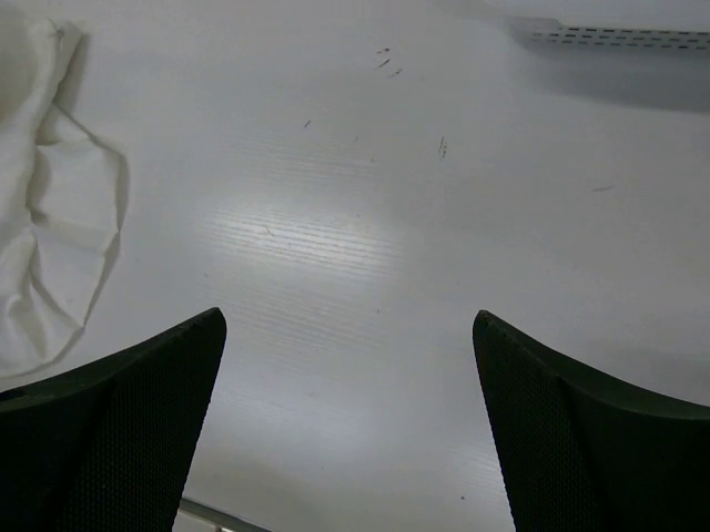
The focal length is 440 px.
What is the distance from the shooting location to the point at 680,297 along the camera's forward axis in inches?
11.70

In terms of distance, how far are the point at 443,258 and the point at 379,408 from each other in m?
0.128

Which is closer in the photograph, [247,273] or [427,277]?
[427,277]

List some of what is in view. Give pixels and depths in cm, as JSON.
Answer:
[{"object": "clothing", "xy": [44, 222], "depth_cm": 43.0}]

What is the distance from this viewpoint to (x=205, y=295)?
38.7 cm

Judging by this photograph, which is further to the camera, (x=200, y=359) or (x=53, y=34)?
(x=53, y=34)

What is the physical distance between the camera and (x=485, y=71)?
338 millimetres

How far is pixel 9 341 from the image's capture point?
1.438 ft

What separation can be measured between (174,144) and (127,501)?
37.5 cm

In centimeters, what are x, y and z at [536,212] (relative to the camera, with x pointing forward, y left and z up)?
(32.3, -12.8, 3.8)

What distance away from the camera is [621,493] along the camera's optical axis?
64 mm

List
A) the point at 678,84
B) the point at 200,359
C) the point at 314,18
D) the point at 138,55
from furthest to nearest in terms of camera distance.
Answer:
the point at 138,55 > the point at 314,18 > the point at 678,84 > the point at 200,359

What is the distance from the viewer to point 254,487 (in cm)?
36.5

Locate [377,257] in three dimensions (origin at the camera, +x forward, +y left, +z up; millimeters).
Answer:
(351, -10, 4)

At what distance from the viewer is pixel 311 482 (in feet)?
1.161

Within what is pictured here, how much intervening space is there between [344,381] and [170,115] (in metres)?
0.292

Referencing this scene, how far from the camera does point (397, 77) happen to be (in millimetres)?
355

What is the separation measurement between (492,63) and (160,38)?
1.023 feet
